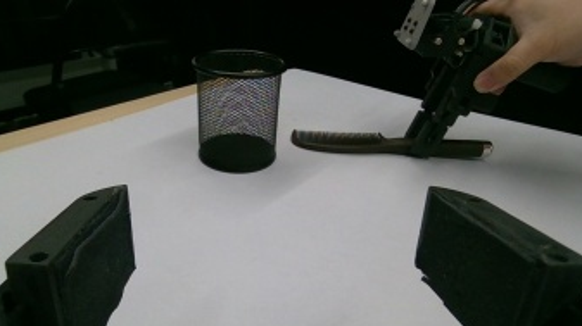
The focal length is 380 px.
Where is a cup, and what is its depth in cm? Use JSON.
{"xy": [239, 107], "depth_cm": 34.0}
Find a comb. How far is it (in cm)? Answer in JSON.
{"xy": [342, 140], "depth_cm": 42.1}
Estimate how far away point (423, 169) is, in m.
0.40
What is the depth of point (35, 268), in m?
0.07
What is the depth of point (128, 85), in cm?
128.3
